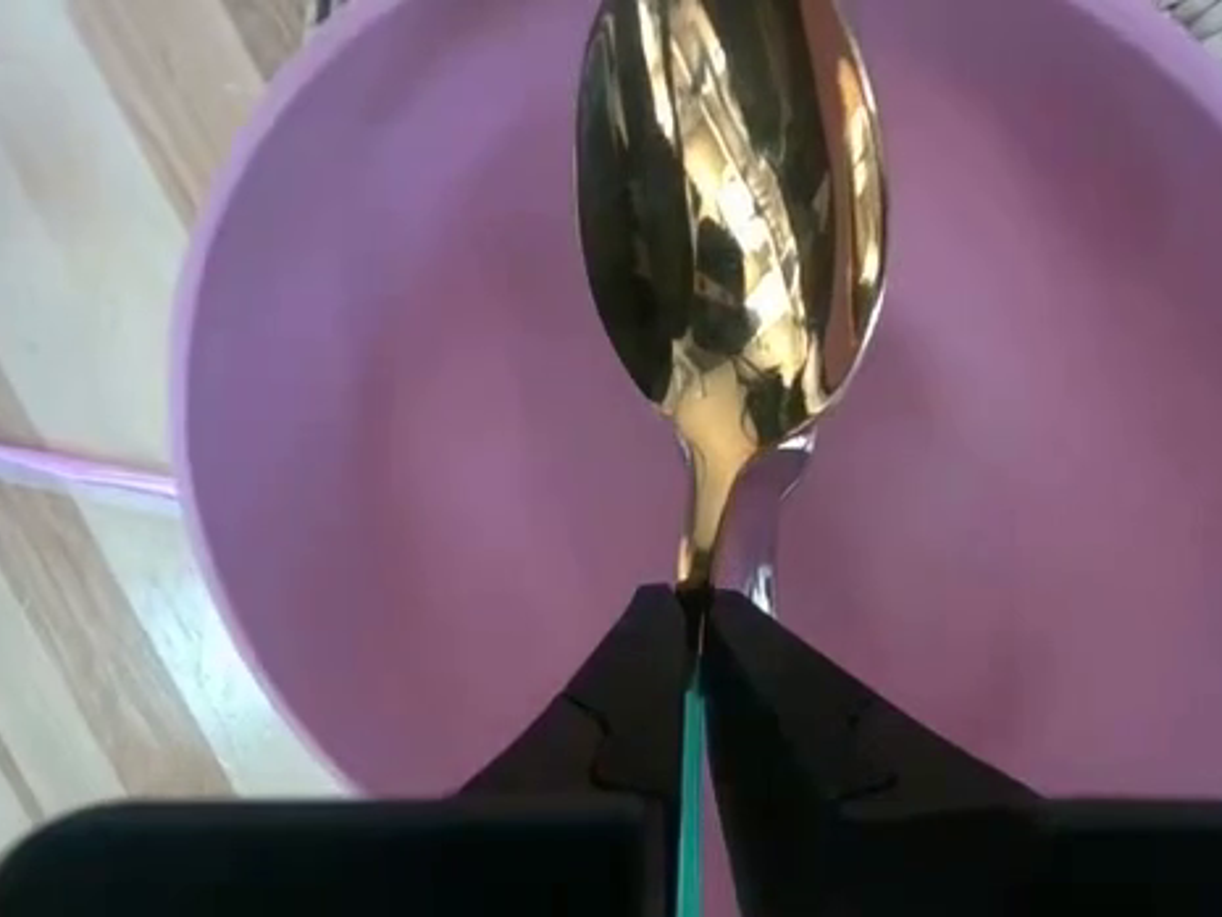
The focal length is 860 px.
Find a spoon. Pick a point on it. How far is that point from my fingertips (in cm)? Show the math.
Where the fingertips would meet: at (696, 619), depth ≈ 10.9 cm
Spoon: at (729, 161), depth ≈ 9.3 cm
Ahead = object depth − fingertip depth = 9.3 − 10.9 = -1.6 cm
Right of the fingertips ≈ 0.2 cm
Down from the fingertips ≈ -5.3 cm
Total distance = √(ahead² + right² + down²) = √((-1.6)² + 0.2² + (-5.3)²) = 5.5 cm
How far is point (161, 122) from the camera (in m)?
0.222
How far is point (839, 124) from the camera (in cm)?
9.3
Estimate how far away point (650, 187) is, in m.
0.096
